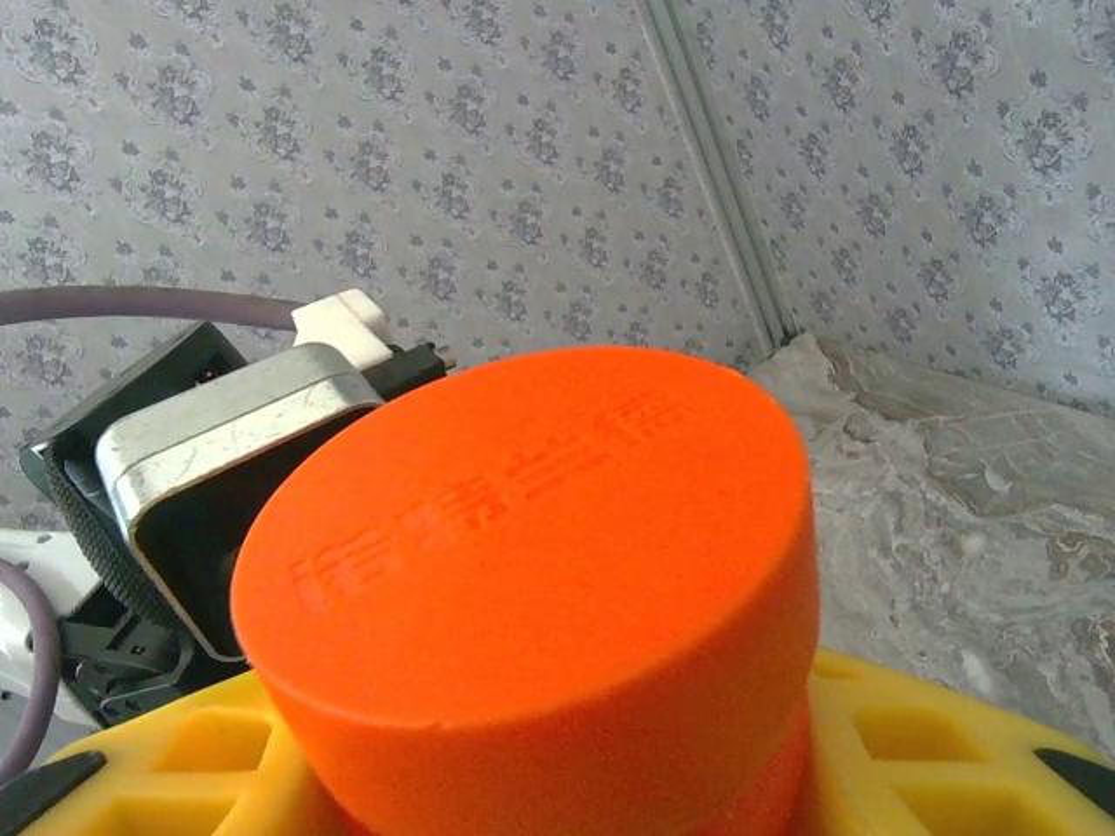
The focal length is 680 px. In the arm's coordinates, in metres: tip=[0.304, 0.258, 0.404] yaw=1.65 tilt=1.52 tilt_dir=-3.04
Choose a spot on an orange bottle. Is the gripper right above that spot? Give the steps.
Orange bottle: pixel (523, 558)
Spot straight below the gripper: (567, 676)
Error right in the image ≈ 0.014 m, ignoring height (the point only appears left of the landing spot because of the viewpoint)
Error up in the image ≈ -0.024 m, ignoring height (the point only appears above the landing spot because of the viewpoint)
Image right, in the arm's axes = (cos(yaw), sin(yaw)) = (cos(1.65), sin(1.65)) = (-0.079, 0.997)
Image up, in the arm's axes = (-sin(yaw), cos(yaw)) = (-0.997, -0.079)
Move = error right · image right + error up · image up = 0.014 · (-0.079, 0.997) + (-0.024) · (-0.997, -0.079) = (0.023, 0.016) m
Goal = tip + move = (0.304, 0.258) + (0.023, 0.016) = (0.327, 0.274) m
Length of the move = √(0.023² + 0.016²) = 0.028 m
Lined up (within 0.02 m)? 0.028 ≥ 0.02, so no
